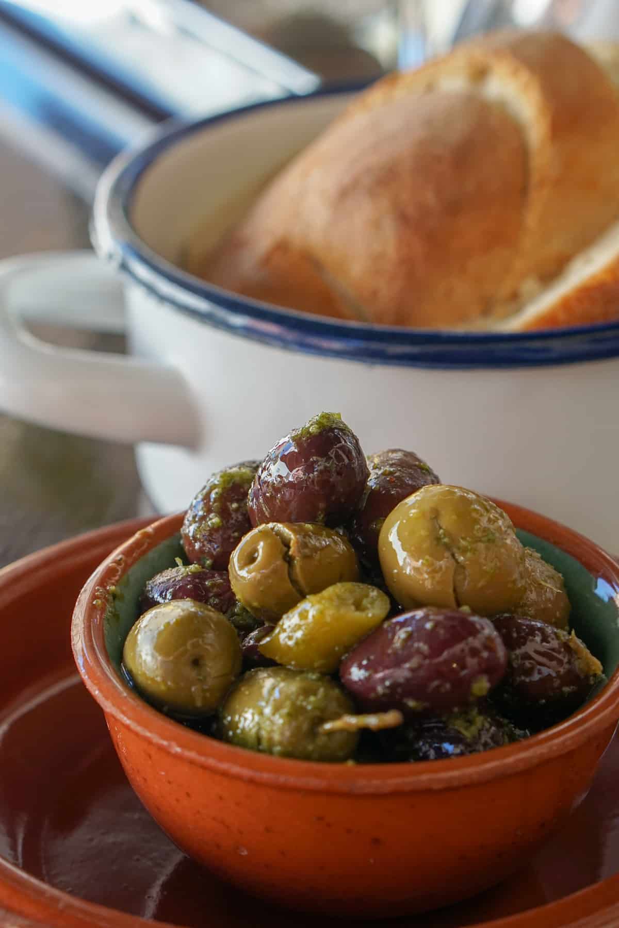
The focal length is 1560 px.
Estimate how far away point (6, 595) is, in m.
0.30
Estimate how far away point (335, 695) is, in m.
0.23
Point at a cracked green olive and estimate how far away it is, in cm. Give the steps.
Pixel: (451, 551)
Opposite edges: (383, 525), (525, 579)
Span in the image = √((525 - 383)² + (579 - 525)²) = 152 px
Real span ≈ 2.4 cm
Distance from the camera = focal length × real span / span in the image = 1560 × 2.4 / 152 = 24.6 cm
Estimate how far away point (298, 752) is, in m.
0.23
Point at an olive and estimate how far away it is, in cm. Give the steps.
Pixel: (425, 663)
Opposite edges: (340, 677), (505, 649)
Span in the image = √((505 - 340)² + (677 - 649)²) = 167 px
Real span ≈ 2.4 cm
Distance from the camera = focal length × real span / span in the image = 1560 × 2.4 / 167 = 22.4 cm
